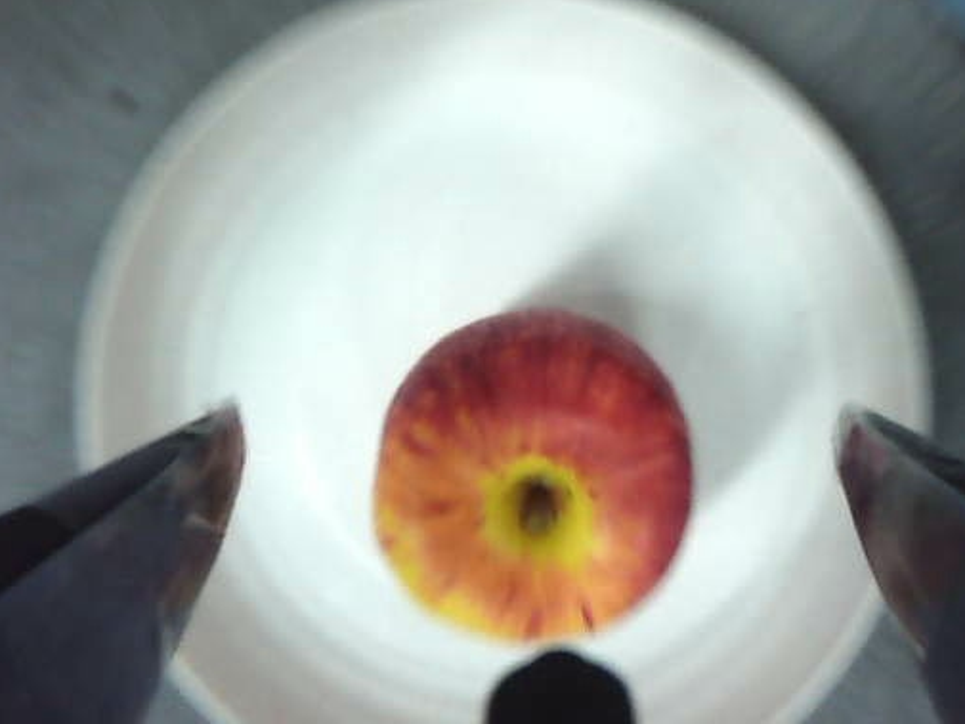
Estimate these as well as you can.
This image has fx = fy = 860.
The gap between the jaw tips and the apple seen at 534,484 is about 0.04 m.
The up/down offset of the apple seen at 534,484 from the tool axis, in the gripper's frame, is 0.03 m down.
